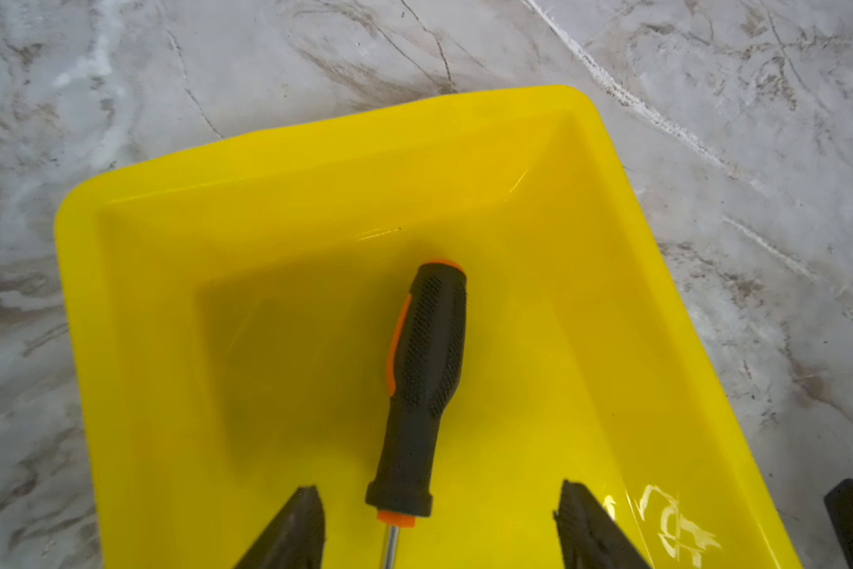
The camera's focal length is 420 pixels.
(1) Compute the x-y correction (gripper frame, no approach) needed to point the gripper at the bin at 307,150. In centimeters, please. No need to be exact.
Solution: Left: 4 cm and up: 6 cm
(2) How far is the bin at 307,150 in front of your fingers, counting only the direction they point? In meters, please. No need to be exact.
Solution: 0.08 m
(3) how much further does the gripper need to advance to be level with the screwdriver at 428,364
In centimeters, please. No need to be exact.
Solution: 7 cm
